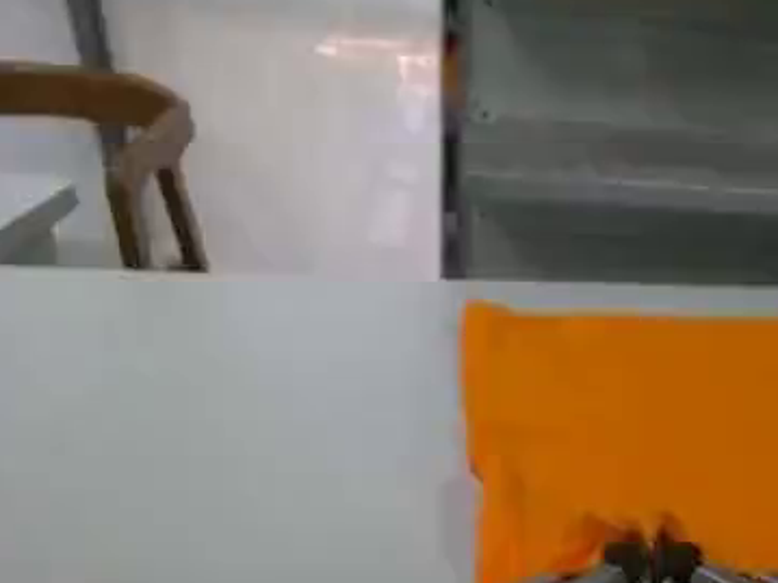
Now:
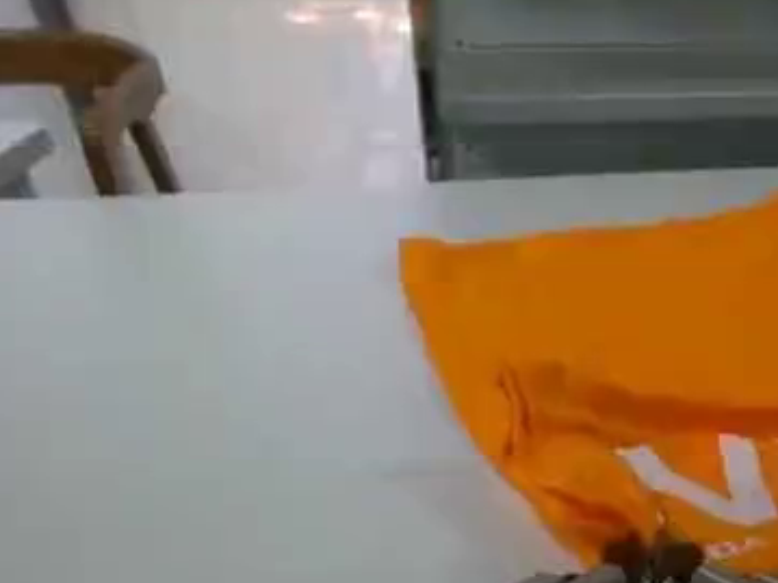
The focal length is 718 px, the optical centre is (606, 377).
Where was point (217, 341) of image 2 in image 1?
[226, 451]
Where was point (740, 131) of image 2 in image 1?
[752, 219]
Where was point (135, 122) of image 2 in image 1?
[163, 169]
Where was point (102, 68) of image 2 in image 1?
[137, 109]
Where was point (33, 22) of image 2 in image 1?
[75, 60]
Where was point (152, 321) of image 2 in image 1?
[162, 422]
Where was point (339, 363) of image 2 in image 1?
[346, 487]
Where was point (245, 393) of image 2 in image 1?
[249, 517]
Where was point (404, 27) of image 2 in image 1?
[434, 91]
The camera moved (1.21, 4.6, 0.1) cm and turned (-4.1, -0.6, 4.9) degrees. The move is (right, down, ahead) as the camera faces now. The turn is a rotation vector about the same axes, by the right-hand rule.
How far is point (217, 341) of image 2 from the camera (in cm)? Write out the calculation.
Match in image 1: (226, 451)
Lens distortion: small
Corrected for the turn = (226, 451) rotated by (4.1, 0.6, -4.9) degrees = (243, 431)
Parallax in y = 431 - 341 = 90 px
Pixels from centre = 431 - 377 = 54 px
Depth = (focal length × move down - pixels from centre × move ahead) / parallax = (718 × 4.6 - 54 × 0.1) / 90 = (3302.8 - 5.4) / 90 = 3297.4 / 90 = 36.6 cm
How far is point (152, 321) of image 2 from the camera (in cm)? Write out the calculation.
Match in image 1: (162, 422)
Lens distortion: small
Corrected for the turn = (162, 422) rotated by (4.1, 0.6, -4.9) degrees = (177, 408)
Parallax in y = 408 - 321 = 87 px
Pixels from centre = 408 - 377 = 31 px
Depth = (focal length × move down - pixels from centre × move ahead) / parallax = (718 × 4.6 - 31 × 0.1) / 87 = (3302.8 - 3.1) / 87 = 3299.7 / 87 = 37.9 cm
